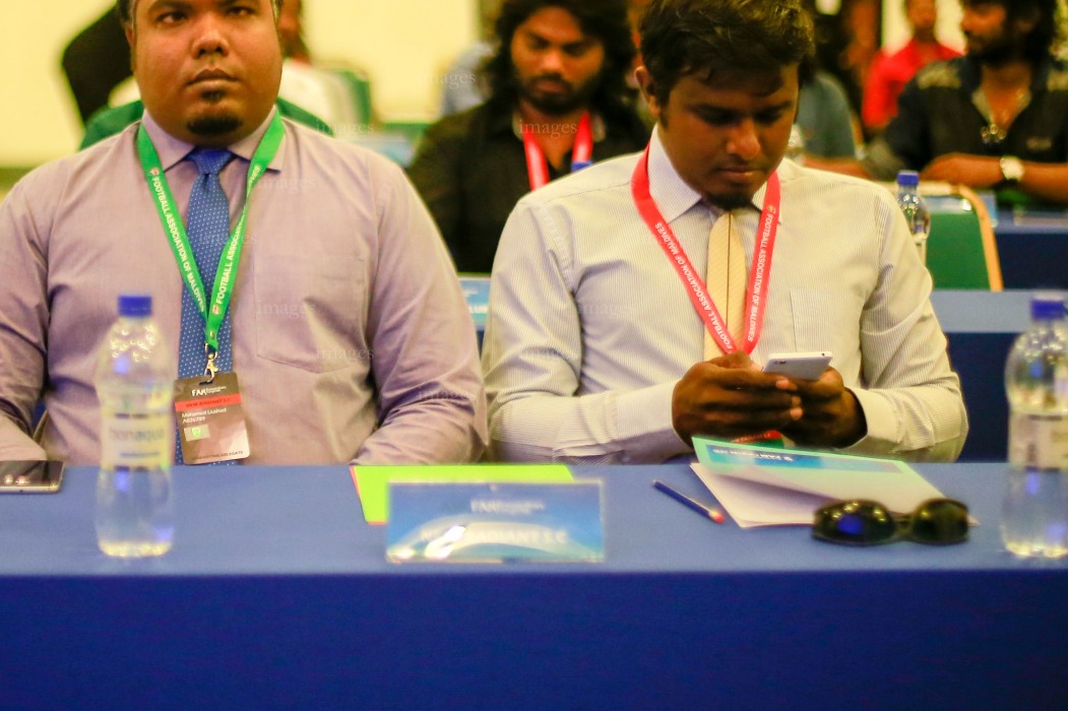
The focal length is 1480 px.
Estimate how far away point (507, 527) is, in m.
1.314
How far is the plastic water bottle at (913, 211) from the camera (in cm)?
310.0
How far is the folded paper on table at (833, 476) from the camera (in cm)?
145.4
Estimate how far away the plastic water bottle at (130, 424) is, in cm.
134.0
